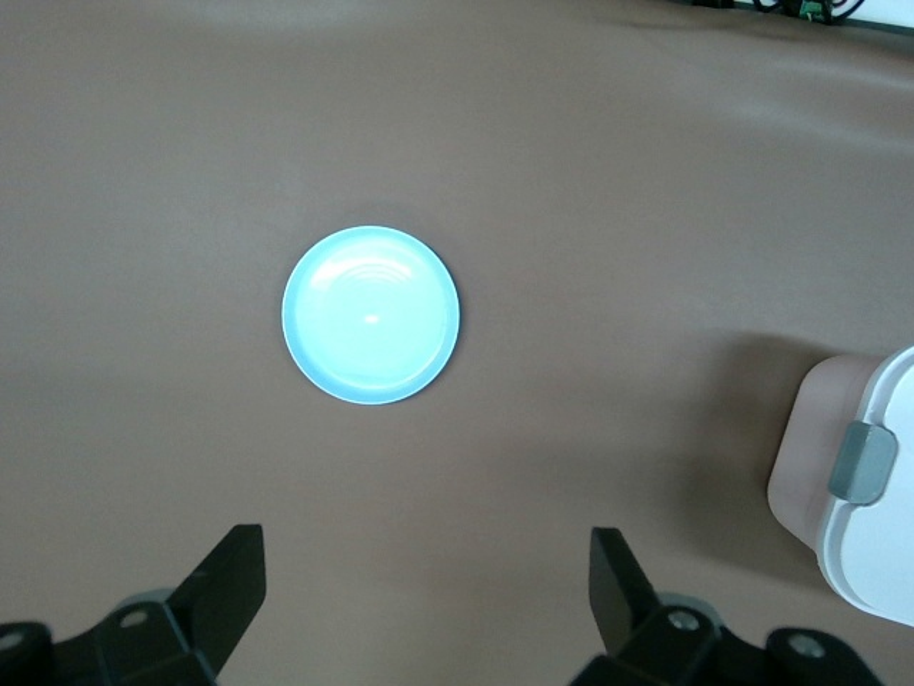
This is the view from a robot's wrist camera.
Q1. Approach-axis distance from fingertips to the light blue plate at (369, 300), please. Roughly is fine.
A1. 0.43 meters.

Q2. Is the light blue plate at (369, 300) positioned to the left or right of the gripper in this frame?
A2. Left.

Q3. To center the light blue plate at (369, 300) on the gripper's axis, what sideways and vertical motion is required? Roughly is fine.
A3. Left by 0.09 meters, up by 0.08 meters.

